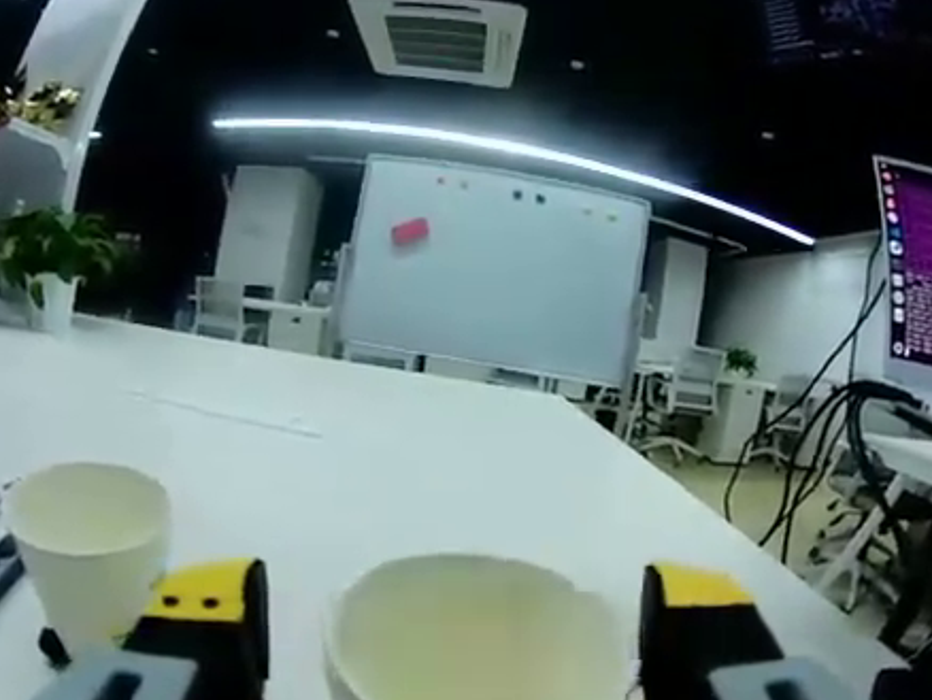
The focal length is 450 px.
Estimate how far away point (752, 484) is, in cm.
297.2
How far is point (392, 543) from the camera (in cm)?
29.7
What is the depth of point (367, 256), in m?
1.317
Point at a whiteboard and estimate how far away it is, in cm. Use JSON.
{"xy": [520, 279], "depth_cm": 130.7}
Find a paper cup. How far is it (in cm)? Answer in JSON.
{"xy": [101, 539], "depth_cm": 13.1}
